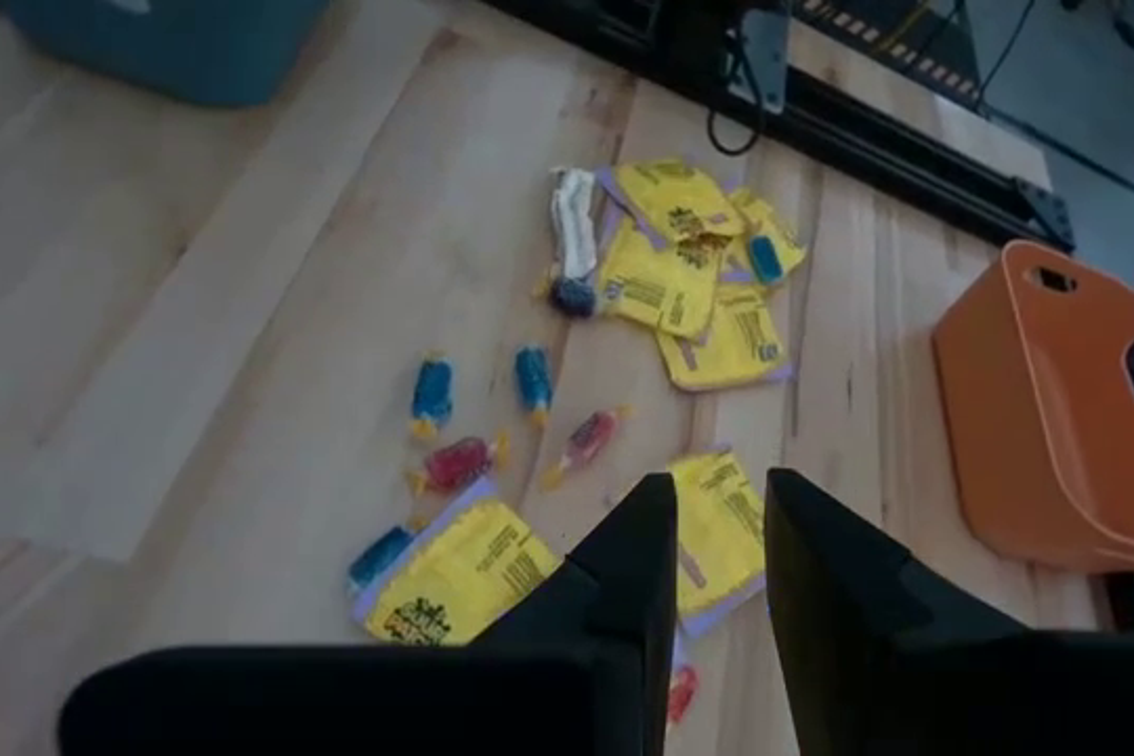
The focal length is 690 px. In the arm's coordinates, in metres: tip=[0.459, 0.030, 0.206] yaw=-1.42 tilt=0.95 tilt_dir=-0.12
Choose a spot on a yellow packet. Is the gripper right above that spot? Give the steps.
Yellow packet: at (738, 355)
Going straight down, the gripper lands at: (478, 678)
Gap right in the picture ≈ 0.128 m
Gap up in the picture ≈ 0.182 m
Picture right, in the arm's axes = (cos(yaw), sin(yaw)) = (cos(-1.42), sin(-1.42)) = (0.150, -0.989)
Picture up, in the arm's axes = (-sin(yaw), cos(yaw)) = (0.989, 0.150)
Move = gap right × picture right + gap up × picture up = 0.128 × (0.150, -0.989) + 0.182 × (0.989, 0.150) = (0.199, -0.099) m
New position = tip + move = (0.459, 0.030) + (0.199, -0.099) = (0.658, -0.069) m
Length of the move = √(0.199² + (-0.099)²) = 0.222 m
Lined up (within 0.02 m)? 0.222 ≥ 0.02, so no
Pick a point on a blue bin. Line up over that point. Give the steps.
Blue bin: at (208, 51)
Going straight down, the gripper lands at: (478, 678)
Gap right in the picture ≈ -0.171 m
Gap up in the picture ≈ 0.261 m
Picture right, in the arm's axes = (cos(yaw), sin(yaw)) = (cos(-1.42), sin(-1.42)) = (0.150, -0.989)
Picture up, in the arm's axes = (-sin(yaw), cos(yaw)) = (0.989, 0.150)
Move = gap right × picture right + gap up × picture up = -0.171 × (0.150, -0.989) + 0.261 × (0.989, 0.150) = (0.232, 0.208) m
New position = tip + move = (0.459, 0.030) + (0.232, 0.208) = (0.691, 0.238) m
Length of the move = √(0.232² + 0.208²) = 0.312 m
Lined up before moving (within 0.02 m)? 0.312 ≥ 0.02, so no
